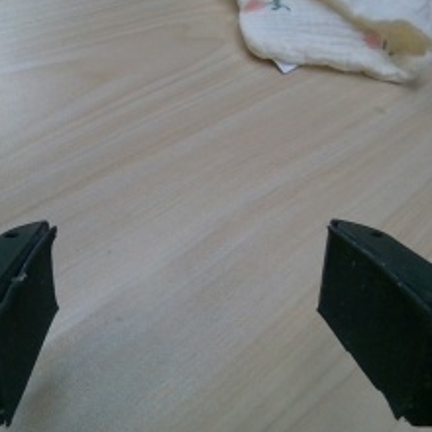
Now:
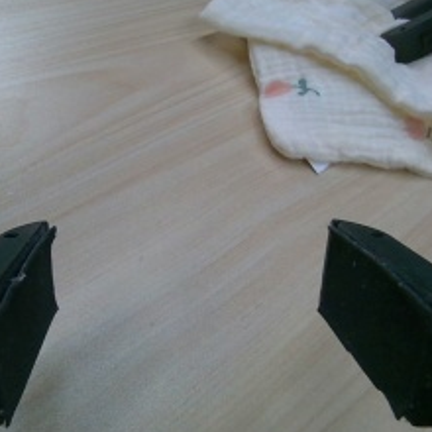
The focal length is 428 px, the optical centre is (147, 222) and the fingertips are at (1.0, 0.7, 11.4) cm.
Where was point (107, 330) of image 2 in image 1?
[95, 324]
